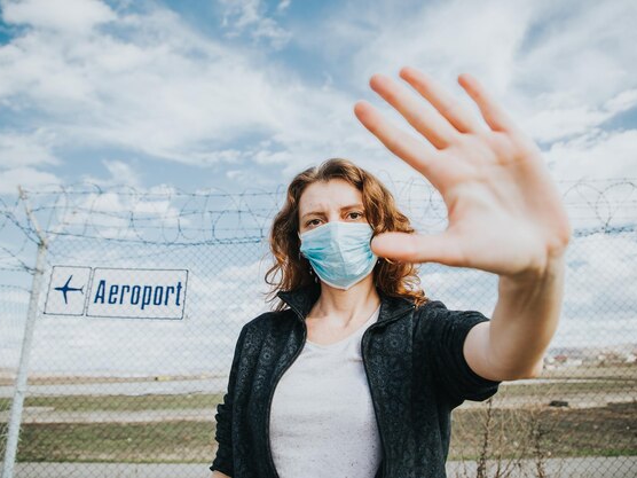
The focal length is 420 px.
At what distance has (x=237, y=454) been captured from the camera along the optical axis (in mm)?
1553

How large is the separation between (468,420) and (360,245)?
9.18 metres

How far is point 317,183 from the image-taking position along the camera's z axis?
6.15 feet

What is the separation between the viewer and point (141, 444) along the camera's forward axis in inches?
304

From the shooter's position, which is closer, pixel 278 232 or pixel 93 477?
pixel 278 232

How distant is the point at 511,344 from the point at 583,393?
18.3m

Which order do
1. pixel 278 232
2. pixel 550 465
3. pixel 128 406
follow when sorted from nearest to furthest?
1. pixel 278 232
2. pixel 550 465
3. pixel 128 406

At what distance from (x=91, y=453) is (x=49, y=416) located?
21.9 feet

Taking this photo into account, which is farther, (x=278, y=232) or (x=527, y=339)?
(x=278, y=232)

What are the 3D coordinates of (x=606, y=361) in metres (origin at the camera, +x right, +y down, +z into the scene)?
(3.70, 1.57, 5.36)

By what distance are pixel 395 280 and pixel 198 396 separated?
21.5 metres

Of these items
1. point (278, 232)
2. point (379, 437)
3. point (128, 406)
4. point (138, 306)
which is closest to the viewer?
point (379, 437)

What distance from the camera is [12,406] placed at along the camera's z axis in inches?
159

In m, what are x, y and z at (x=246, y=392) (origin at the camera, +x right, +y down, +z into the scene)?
(-0.27, 0.59, 1.62)

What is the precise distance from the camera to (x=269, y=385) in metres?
1.51

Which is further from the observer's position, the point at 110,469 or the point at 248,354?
the point at 110,469

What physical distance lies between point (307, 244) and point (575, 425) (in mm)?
9314

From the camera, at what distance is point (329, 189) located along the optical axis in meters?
1.82

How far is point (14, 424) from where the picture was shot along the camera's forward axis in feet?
13.2

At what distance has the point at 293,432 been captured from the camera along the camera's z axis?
4.60 ft

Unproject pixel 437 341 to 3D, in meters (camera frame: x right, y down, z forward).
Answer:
(0.37, 0.32, 1.31)

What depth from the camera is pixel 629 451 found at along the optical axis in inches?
240

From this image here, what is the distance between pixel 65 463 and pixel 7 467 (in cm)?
279
